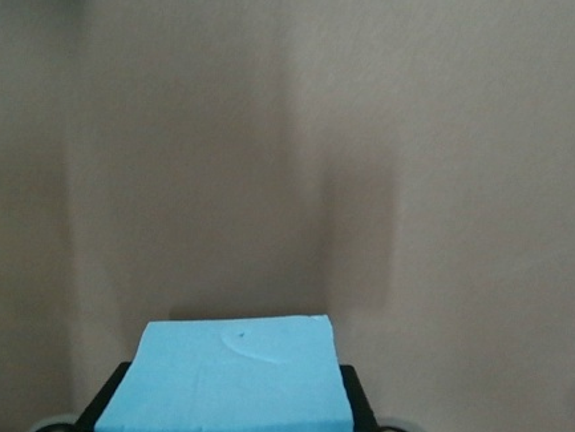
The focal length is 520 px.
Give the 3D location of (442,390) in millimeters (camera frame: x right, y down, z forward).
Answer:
(55, 61, 184)

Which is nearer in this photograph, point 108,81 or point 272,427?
point 272,427

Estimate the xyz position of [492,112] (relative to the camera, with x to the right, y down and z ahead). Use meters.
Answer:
(0.063, -0.032, 0.160)

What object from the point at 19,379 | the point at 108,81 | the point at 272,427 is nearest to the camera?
the point at 272,427

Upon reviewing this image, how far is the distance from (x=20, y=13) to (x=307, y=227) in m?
0.11

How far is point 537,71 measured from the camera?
0.517 feet

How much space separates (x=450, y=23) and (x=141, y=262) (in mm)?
121

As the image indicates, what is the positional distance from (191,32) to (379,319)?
4.34 inches

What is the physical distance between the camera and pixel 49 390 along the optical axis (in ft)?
0.58

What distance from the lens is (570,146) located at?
0.537ft

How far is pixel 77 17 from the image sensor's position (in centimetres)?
14.9

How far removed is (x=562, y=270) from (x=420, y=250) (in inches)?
1.92

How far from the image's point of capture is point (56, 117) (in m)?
0.16

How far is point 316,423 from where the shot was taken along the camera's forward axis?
0.12 m

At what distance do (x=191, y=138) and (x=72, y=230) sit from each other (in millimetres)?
50

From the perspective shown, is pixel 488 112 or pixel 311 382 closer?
pixel 311 382

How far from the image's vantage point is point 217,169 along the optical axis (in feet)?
0.53

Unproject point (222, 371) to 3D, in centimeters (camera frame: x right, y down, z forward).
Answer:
(-1.7, 4.1, 13.6)

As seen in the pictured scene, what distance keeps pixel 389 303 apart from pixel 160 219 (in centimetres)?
8.1

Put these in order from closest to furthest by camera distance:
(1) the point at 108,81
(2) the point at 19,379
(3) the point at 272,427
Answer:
1. (3) the point at 272,427
2. (1) the point at 108,81
3. (2) the point at 19,379

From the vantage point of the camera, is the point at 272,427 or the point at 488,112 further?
the point at 488,112

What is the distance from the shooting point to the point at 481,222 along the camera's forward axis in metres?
0.17

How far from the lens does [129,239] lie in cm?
16.6
